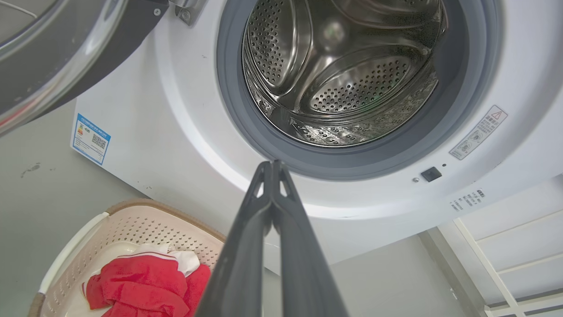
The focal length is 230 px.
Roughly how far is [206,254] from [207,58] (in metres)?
0.373

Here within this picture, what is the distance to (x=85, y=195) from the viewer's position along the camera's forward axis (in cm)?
45.2

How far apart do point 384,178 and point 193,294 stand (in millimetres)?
401

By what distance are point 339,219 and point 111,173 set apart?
483 mm

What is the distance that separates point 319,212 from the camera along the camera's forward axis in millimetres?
438

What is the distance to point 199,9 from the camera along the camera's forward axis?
0.897ft

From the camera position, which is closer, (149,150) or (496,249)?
(149,150)

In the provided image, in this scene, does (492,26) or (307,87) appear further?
(307,87)

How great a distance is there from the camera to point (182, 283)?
15.96 inches

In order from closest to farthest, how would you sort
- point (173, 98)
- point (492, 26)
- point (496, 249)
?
point (492, 26)
point (173, 98)
point (496, 249)

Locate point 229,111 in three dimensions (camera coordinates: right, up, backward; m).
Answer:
(-0.082, 0.073, -0.352)

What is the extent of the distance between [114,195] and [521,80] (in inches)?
27.74

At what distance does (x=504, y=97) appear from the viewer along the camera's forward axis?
27.3 cm

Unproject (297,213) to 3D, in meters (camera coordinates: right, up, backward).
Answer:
(0.005, -0.019, -0.079)

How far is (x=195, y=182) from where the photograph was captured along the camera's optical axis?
442mm

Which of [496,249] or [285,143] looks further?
[496,249]

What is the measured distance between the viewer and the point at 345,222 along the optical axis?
17.00 inches

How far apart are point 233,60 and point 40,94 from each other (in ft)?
0.708

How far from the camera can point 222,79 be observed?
323mm

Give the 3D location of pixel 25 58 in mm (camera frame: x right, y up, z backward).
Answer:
(-182, 71, -148)

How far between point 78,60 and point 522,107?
44.4 centimetres

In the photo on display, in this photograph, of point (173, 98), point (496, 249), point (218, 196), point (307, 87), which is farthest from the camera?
point (496, 249)

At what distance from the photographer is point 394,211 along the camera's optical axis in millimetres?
399
